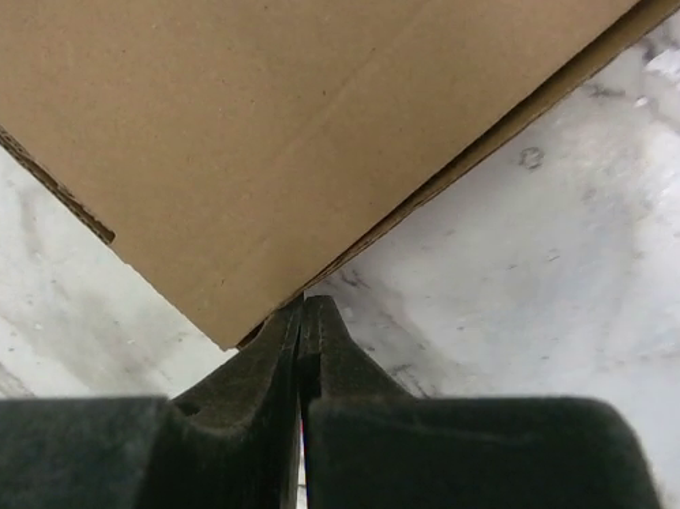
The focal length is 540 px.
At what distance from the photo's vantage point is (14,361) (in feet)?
0.641

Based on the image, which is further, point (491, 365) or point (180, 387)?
point (180, 387)

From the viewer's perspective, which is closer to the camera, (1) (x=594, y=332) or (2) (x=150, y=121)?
(2) (x=150, y=121)

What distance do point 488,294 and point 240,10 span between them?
102 mm

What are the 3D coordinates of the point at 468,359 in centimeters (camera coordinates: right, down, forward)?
(3.9, 3.2, 16.6)

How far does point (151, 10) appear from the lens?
105 millimetres

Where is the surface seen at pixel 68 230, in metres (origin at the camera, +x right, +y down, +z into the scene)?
(-0.087, -0.008, 0.169)

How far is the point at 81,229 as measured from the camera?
168 millimetres

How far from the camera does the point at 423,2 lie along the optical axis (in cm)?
9.8

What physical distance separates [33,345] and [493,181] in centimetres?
16.7

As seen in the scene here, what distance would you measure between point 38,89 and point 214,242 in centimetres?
5.1

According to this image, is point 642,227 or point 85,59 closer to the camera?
point 85,59

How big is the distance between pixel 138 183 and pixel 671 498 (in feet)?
0.617

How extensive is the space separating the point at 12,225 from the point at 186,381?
0.077 metres

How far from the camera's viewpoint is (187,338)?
0.179m

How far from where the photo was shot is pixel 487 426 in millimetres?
34

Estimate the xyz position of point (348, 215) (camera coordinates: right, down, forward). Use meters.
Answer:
(0.002, -0.009, 0.117)

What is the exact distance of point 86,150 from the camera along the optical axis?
0.392 feet

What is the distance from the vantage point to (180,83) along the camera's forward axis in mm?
111

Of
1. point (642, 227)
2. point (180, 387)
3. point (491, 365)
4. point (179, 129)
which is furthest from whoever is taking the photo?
point (180, 387)

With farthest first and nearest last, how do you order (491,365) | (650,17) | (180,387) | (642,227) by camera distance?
1. (180,387)
2. (491,365)
3. (642,227)
4. (650,17)

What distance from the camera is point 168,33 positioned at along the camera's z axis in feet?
0.350
